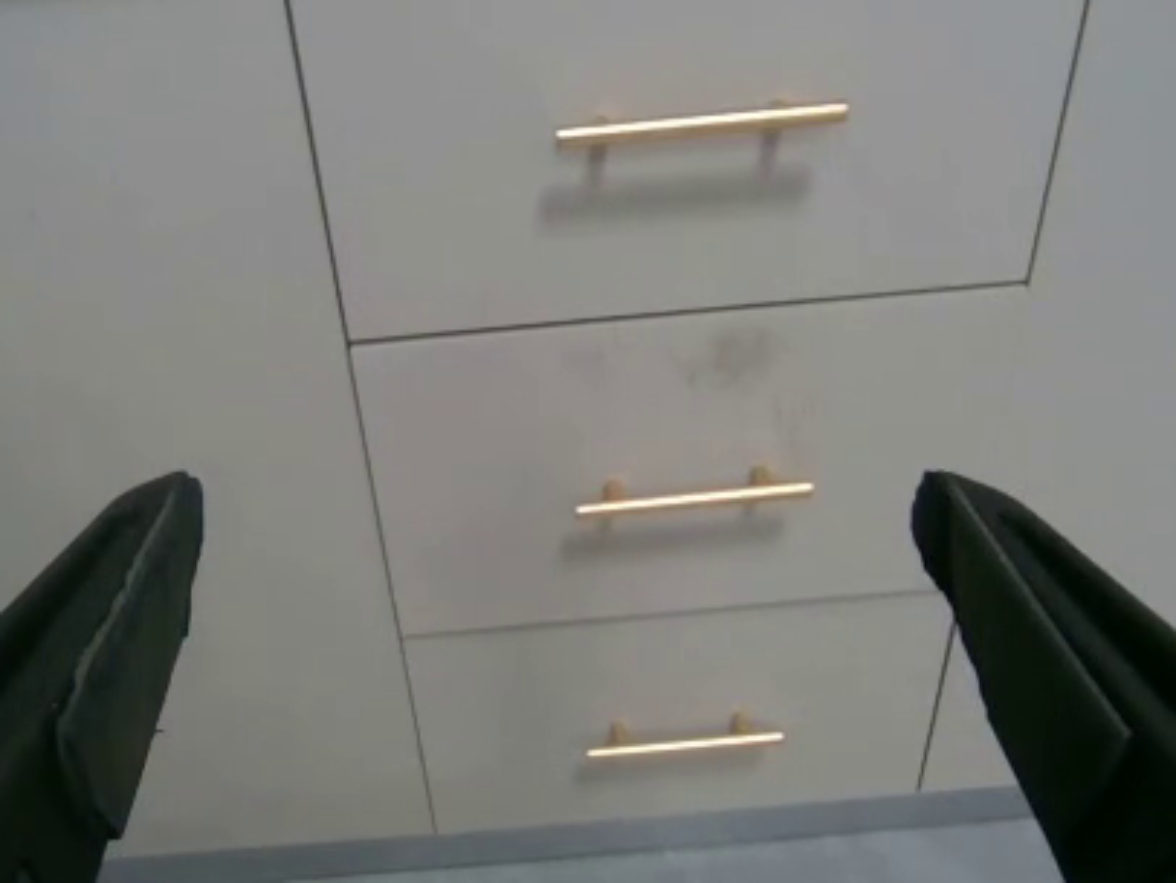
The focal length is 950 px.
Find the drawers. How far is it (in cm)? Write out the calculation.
Location: (690, 432)
Endpoints: (384, 491), (1007, 437)
Size in pixels = sqrt((1007 - 384)^2 + (491 - 437)^2) = 625 px
Actual size: about 41.6 cm
Distance = focal length * actual size / size in pixels = 950 * 41.6 / 625 = 63.2 cm
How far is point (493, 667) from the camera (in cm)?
72.0
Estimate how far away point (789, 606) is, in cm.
69.7
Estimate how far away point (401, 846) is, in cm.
83.6
